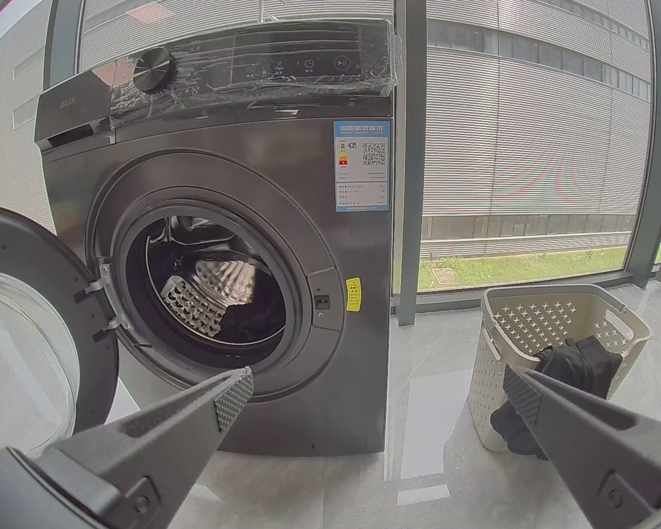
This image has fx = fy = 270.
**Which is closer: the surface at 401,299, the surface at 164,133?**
surface at 164,133

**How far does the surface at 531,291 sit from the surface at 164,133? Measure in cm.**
81.2

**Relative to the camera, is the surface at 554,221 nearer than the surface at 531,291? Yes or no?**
No.

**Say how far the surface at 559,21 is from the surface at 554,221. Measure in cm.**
90.1

